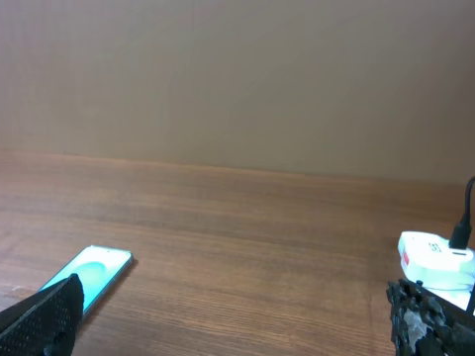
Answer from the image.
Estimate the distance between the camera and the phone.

The phone has a depth from the camera of 37.8 cm.

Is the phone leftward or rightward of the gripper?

With the gripper as reference, the phone sits to the left.

